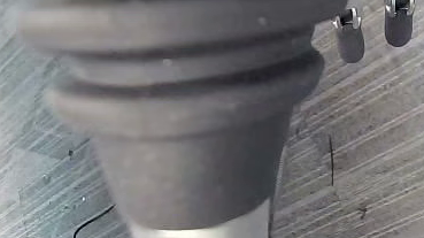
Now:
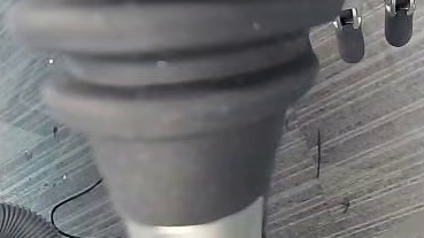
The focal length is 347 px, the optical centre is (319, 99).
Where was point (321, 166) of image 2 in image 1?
[335, 173]
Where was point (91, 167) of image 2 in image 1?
[108, 187]
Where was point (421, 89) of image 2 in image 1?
out of view
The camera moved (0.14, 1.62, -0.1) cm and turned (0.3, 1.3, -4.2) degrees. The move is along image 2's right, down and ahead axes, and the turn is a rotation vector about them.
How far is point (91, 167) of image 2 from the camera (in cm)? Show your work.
Match in image 1: (108, 187)
Lens distortion: small
Corrected for the turn = (108, 187) rotated by (-0.3, -1.3, 4.2) degrees = (91, 174)
Parallax in y = 174 - 167 = 7 px, too small to triangulate
Depth: about 78.2 cm
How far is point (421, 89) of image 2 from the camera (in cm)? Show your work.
Match in image 1: out of view, so can't triangulate
Depth: about 55.8 cm
